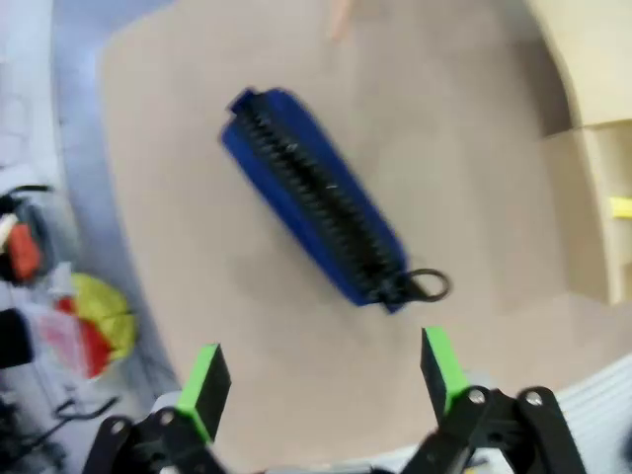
Operator: Judging from the image, how far is the spot at (453,221) from the spot at (325,383), in inches? Answer in JSON.
Robot: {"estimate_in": 9.0}
Operator: What is the distance between the camera and the spot at (245,453), in inches? Answer in JSON.
Robot: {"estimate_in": 16.0}
Operator: What's the camera depth reading for the spot at (453,221), in inches? Answer in JSON.
Robot: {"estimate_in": 14.3}
Operator: Distance of the spot at (493,339) relative to the spot at (245,453), in inches? Answer in JSON.
Robot: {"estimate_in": 13.5}
